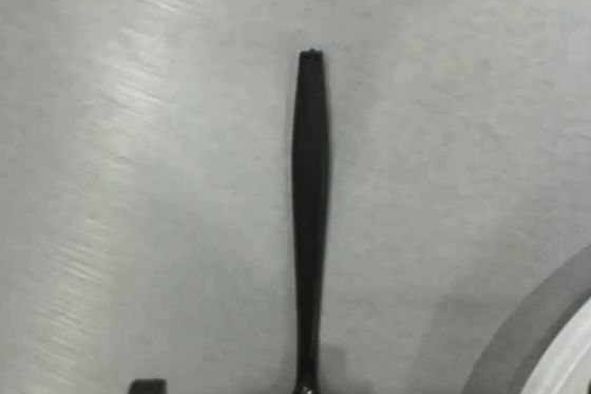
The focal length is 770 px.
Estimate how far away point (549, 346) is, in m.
0.237
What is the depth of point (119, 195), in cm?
26.6
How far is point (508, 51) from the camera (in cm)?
23.7
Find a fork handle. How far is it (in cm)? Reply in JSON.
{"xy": [310, 155], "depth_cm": 24.9}
